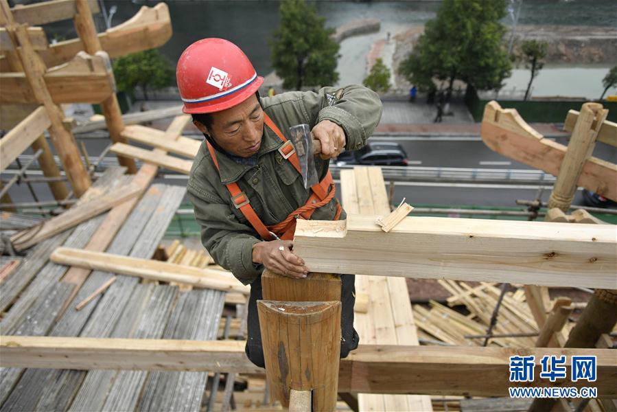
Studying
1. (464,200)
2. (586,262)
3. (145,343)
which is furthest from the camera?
(464,200)

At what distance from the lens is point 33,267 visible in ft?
19.5

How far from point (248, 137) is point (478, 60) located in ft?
76.4

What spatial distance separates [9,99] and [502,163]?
21.3 meters

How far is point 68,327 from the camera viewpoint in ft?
17.0

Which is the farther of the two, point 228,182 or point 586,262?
point 228,182

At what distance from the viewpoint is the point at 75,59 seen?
259 inches

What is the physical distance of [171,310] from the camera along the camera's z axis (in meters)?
5.61

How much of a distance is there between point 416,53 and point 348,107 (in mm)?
25872

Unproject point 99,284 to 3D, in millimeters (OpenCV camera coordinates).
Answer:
(-2966, 1114, 5793)

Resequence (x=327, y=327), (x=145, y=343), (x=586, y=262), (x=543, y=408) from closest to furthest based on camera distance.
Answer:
(x=586, y=262) → (x=327, y=327) → (x=145, y=343) → (x=543, y=408)

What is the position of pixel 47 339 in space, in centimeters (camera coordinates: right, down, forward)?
(-220, 112, 344)

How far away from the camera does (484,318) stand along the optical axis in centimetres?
1009

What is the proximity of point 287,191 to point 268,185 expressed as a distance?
0.14 m

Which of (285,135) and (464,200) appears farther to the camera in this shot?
(464,200)

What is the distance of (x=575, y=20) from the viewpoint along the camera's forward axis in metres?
15.4

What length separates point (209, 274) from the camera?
6.01 metres

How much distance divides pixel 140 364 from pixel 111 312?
2371 mm

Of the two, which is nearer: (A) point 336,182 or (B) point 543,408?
(B) point 543,408

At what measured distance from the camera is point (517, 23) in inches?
1027

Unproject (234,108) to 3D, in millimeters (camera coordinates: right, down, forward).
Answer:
(-397, -520, 2189)

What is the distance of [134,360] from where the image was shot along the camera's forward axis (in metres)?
3.39

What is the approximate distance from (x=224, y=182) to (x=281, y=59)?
24.5 metres
